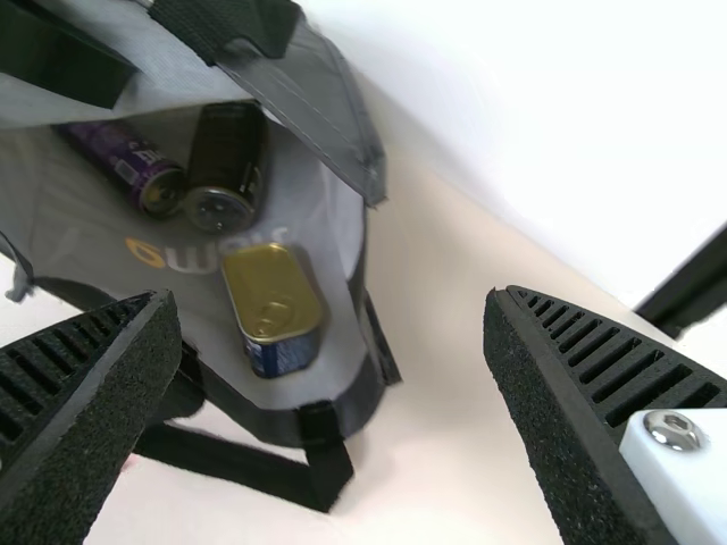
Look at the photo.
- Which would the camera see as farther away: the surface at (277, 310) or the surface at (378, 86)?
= surface at (378, 86)
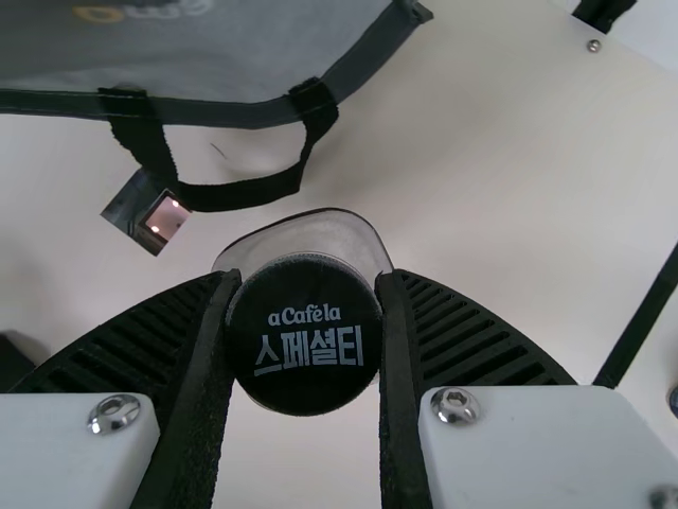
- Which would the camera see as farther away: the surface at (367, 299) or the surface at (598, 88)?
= surface at (598, 88)
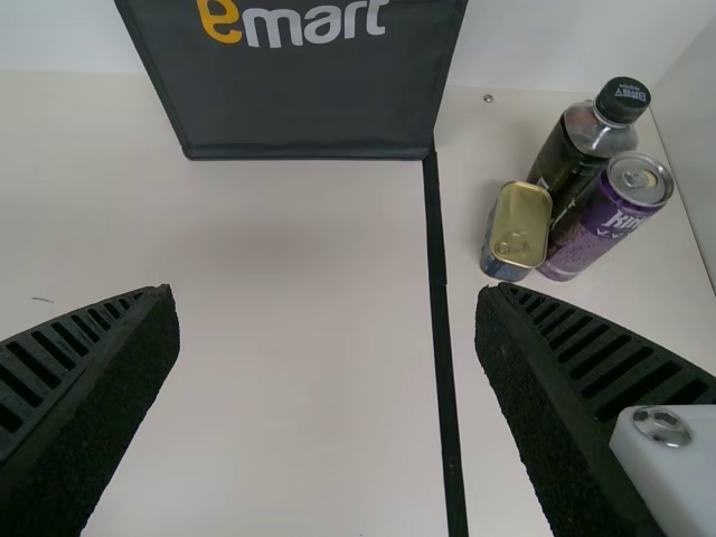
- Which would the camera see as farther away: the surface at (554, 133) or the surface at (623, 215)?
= surface at (554, 133)
